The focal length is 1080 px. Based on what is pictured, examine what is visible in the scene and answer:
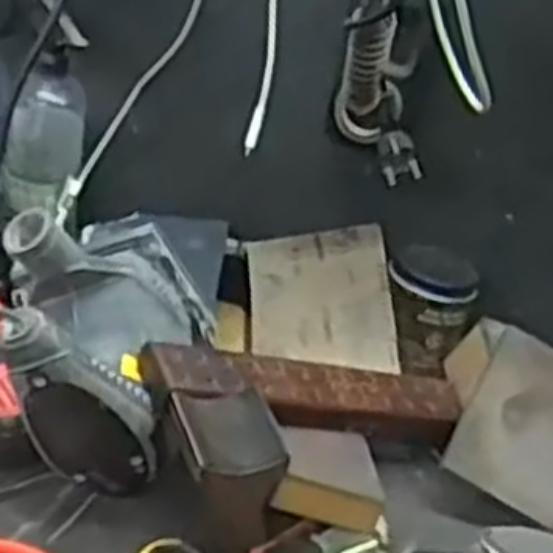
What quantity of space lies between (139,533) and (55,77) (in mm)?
394

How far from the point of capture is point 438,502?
0.769 meters

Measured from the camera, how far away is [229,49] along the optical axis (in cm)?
85.9

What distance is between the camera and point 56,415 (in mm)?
654

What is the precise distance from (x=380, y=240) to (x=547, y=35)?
0.637 ft

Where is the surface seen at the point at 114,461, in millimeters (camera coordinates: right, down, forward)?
(-104, 119, 685)

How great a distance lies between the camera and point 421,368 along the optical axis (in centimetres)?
86.9

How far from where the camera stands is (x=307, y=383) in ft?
2.438

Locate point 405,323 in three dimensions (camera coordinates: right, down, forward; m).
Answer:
(0.102, 0.037, 0.866)

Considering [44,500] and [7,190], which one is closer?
[44,500]

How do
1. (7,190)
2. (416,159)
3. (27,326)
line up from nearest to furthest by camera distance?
(27,326)
(416,159)
(7,190)

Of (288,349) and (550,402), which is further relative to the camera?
(288,349)

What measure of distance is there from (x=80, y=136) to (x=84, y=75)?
5.4 centimetres

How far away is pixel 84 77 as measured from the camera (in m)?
0.896

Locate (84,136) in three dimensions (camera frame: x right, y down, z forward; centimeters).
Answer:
(-16.5, -12.1, 92.1)

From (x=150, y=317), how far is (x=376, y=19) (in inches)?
9.84

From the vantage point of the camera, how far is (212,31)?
2.806 feet

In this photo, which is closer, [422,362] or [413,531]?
[413,531]

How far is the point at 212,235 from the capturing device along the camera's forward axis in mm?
921

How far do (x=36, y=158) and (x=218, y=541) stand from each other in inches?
15.28

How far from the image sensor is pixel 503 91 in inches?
32.93

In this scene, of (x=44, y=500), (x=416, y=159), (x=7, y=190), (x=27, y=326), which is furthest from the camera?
(x=7, y=190)

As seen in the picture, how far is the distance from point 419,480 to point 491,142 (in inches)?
10.26
